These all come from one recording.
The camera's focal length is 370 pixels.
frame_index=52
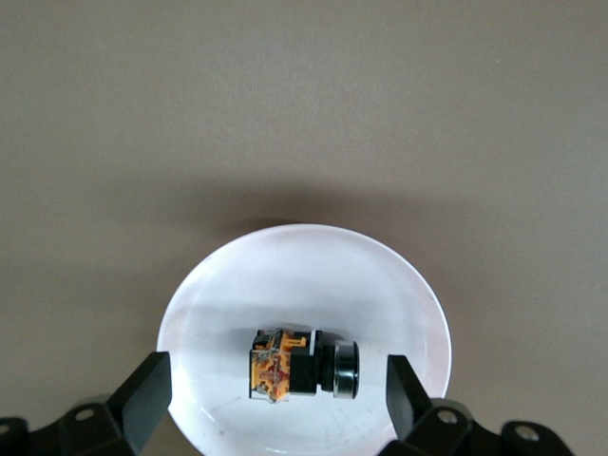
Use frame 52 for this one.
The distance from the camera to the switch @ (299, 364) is 22 cm.
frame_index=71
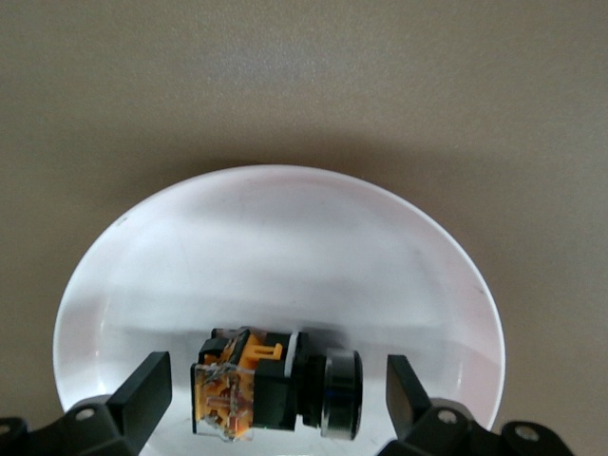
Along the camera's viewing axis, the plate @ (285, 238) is 15 cm out.
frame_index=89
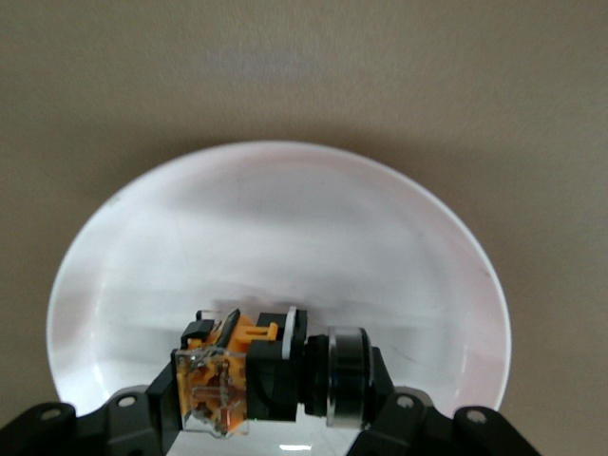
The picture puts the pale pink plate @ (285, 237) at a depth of 15 cm.
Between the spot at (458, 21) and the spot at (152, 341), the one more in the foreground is the spot at (458, 21).
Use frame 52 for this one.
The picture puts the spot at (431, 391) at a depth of 24 cm.
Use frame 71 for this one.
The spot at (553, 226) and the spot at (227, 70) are 15 cm apart.
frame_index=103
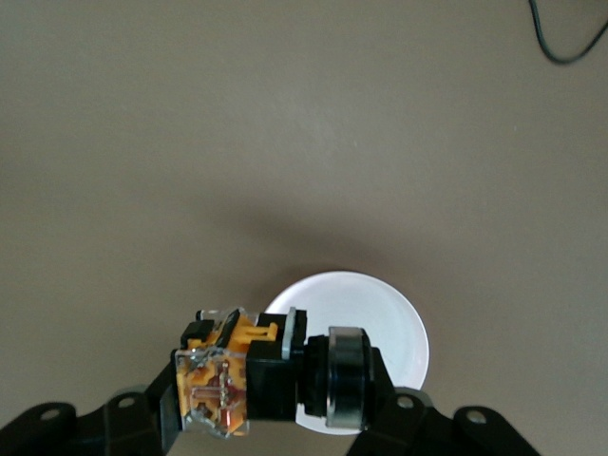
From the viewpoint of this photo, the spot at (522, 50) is 35 cm away.
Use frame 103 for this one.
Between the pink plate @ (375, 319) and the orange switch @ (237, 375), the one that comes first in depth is the orange switch.
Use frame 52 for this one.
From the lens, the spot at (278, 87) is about 21 cm away.
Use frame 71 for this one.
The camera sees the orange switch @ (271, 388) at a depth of 14 cm.
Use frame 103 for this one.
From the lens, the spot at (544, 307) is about 39 cm away.
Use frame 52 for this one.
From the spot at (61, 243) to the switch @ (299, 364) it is 17 cm.
